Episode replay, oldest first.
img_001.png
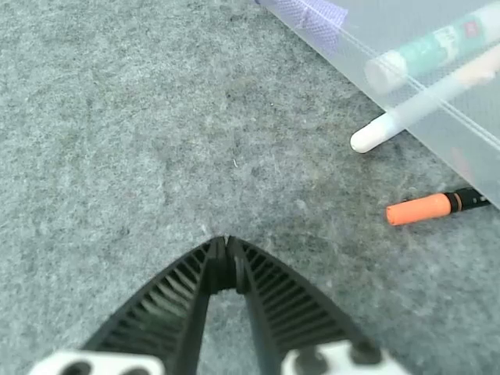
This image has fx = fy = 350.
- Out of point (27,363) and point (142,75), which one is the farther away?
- I'd go with point (142,75).
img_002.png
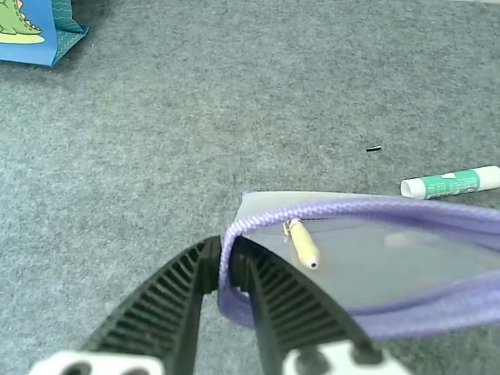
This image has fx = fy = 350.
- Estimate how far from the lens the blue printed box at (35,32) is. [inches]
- The camera is 11.5 inches from the blue printed box at (35,32).
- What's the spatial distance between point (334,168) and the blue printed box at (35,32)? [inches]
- That's roughly 10.6 inches.
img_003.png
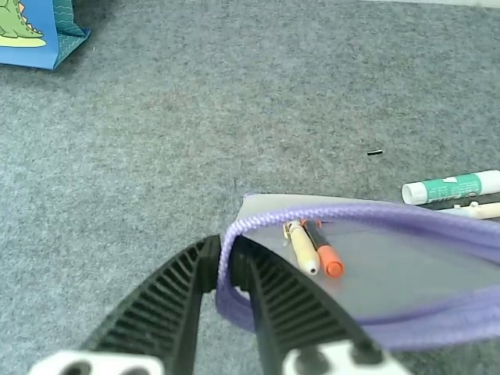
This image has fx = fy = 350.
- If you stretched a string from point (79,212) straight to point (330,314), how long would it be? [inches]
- Estimated: 9.0 inches.
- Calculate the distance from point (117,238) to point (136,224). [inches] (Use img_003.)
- My estimate is 0.7 inches.
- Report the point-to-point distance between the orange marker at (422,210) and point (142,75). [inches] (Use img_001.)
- approx 5.9 inches
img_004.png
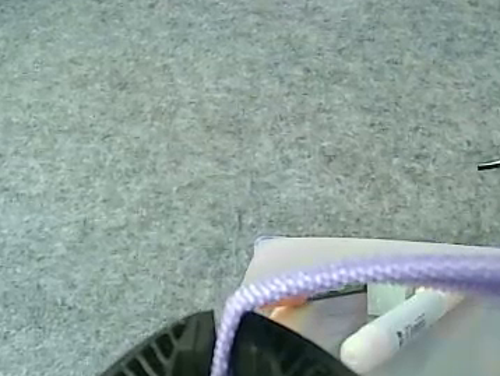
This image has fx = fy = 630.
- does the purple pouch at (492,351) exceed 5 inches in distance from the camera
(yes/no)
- Yes
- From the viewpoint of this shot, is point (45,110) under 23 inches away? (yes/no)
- Yes
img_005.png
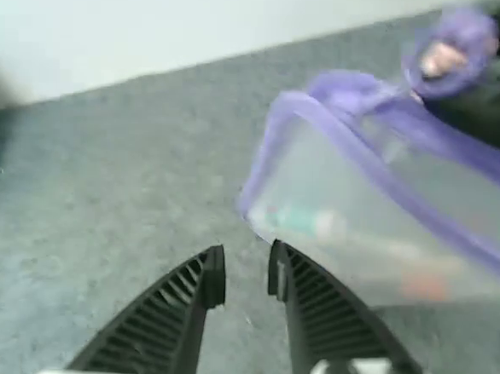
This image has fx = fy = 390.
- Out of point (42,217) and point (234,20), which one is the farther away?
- The more distant is point (234,20).
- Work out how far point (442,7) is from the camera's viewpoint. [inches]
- Its depth is about 17.2 inches.
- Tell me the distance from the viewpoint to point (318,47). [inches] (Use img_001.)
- 7.4 inches.
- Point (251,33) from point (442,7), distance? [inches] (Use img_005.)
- I get 8.5 inches.
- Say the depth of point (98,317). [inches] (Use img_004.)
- Close to 10.3 inches.
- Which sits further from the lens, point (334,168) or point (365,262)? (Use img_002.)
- Point (334,168), it's more distant.
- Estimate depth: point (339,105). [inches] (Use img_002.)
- Point (339,105) sits about 11.7 inches away.
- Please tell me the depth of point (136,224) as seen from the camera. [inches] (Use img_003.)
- It's 10.5 inches away.
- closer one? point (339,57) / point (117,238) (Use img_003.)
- The closer one is point (117,238).
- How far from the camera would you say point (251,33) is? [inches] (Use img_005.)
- Depth: 16.4 inches.
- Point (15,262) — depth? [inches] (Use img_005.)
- 12.6 inches or so.
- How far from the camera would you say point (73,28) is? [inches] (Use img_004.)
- 11.6 inches.
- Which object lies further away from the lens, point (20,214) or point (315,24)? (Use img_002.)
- The farther one is point (315,24).
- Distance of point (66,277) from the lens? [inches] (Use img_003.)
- It's roughly 10.1 inches from the lens.
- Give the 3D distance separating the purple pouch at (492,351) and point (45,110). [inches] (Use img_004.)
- Best guess: 8.5 inches.
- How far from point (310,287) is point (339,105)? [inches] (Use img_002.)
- ~8.9 inches
